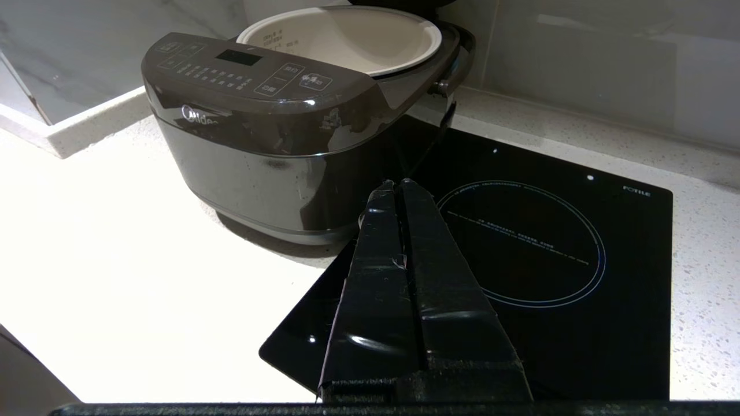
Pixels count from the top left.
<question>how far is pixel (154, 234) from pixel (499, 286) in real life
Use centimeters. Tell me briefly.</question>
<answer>~40.1 centimeters</answer>
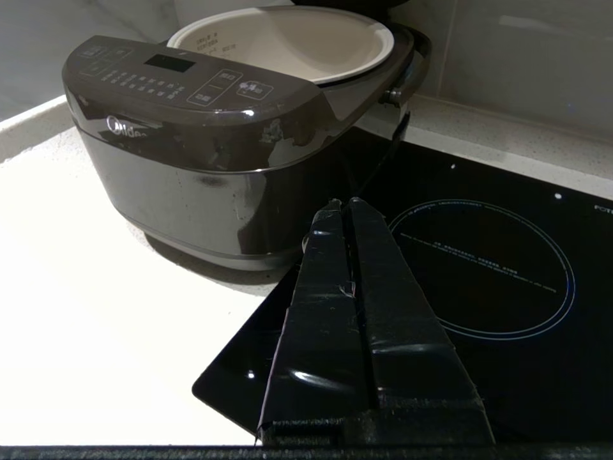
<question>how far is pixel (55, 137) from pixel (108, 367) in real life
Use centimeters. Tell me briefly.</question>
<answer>~43.8 centimeters</answer>
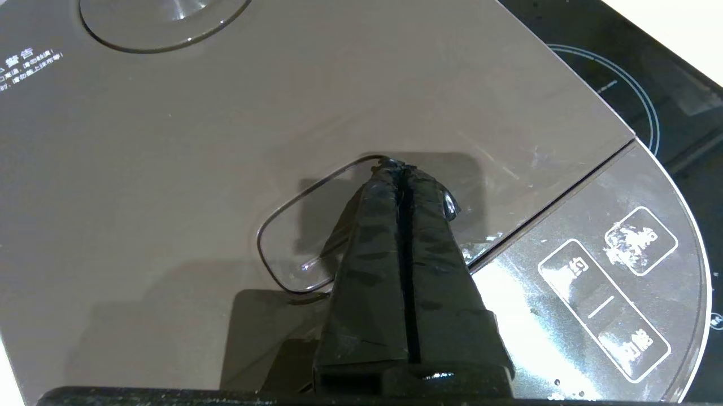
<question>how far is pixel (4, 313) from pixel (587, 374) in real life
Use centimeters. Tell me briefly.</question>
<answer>~21.8 centimeters</answer>
